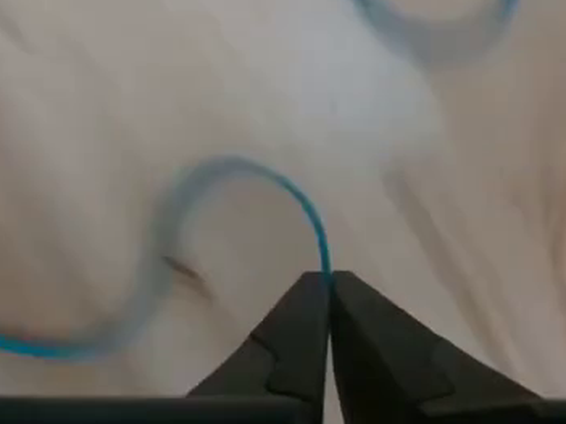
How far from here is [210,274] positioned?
5.27 inches

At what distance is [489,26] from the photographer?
0.440ft

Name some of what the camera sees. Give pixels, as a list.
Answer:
- blue rubber band (299, 195)

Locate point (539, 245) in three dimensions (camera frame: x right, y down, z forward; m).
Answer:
(0.067, 0.009, 0.138)

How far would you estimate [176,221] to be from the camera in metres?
0.133

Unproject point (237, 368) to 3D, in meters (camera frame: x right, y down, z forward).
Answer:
(-0.006, 0.020, 0.066)

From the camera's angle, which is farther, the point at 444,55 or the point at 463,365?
the point at 444,55

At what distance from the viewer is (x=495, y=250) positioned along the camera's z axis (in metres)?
0.137

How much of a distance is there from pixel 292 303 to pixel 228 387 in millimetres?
29

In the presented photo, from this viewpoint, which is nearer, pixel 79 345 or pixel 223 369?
pixel 223 369

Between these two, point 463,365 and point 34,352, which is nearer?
point 463,365

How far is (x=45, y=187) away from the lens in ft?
0.429

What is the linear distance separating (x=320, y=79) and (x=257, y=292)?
0.056 m

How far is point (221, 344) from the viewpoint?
0.135m

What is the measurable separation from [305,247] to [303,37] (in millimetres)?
53

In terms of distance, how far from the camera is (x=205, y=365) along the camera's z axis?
0.442 feet

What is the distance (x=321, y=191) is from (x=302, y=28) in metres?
0.042

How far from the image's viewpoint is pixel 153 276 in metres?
0.133
